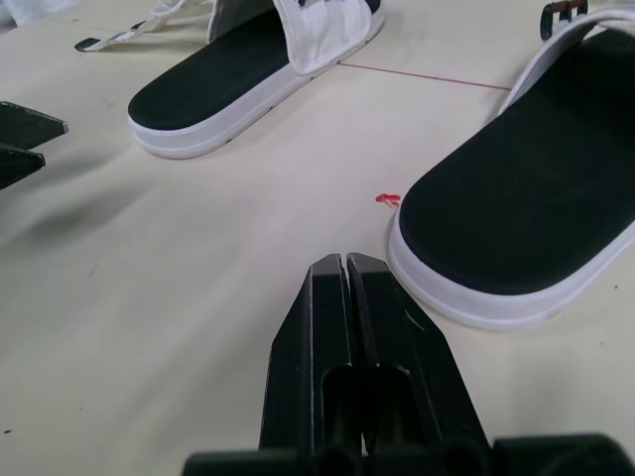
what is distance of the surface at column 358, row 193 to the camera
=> approximately 21.2 cm
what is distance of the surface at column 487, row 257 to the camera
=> approximately 14.4 cm
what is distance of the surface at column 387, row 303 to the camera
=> approximately 7.1 cm
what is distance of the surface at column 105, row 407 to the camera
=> approximately 15.2 cm
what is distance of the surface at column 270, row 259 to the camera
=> approximately 19.0 cm
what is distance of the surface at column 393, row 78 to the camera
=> approximately 28.5 cm
